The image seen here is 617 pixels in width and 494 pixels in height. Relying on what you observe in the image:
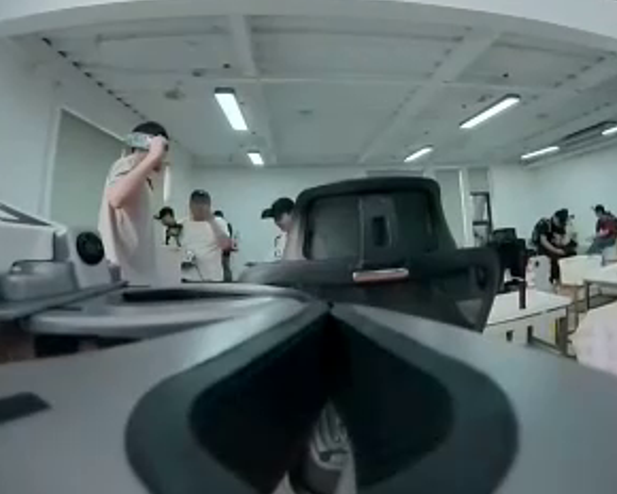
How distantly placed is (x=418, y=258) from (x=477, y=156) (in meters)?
5.036

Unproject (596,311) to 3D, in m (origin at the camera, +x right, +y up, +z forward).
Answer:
(1.012, -0.303, 0.935)

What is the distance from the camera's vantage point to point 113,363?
7.4 cm

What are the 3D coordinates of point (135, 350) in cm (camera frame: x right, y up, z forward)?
(-4.4, -2.8, 8.1)

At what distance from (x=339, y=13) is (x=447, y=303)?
1.827m

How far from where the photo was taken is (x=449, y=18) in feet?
5.213

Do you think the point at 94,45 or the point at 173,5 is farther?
the point at 94,45

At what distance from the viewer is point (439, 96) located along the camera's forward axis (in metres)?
3.201

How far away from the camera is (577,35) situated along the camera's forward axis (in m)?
1.580

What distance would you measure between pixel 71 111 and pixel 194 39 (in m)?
1.679

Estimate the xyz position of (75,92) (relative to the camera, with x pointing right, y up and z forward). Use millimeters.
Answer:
(-2503, 1438, 2754)

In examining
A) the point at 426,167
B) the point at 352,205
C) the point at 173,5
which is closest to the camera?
the point at 352,205

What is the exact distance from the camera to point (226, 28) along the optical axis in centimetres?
211.5

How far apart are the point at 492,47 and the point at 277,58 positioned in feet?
6.608

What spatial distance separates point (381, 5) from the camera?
150.8 cm

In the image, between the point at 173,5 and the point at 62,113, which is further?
the point at 62,113

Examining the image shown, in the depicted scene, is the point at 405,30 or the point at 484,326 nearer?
the point at 484,326

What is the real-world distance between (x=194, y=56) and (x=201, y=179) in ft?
8.795

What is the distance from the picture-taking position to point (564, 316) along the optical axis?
1670mm

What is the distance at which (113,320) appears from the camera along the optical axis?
10.6cm

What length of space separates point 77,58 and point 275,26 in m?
2.031

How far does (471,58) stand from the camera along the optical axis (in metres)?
2.214

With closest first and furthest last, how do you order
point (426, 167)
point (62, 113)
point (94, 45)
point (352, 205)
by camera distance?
point (352, 205) < point (94, 45) < point (62, 113) < point (426, 167)
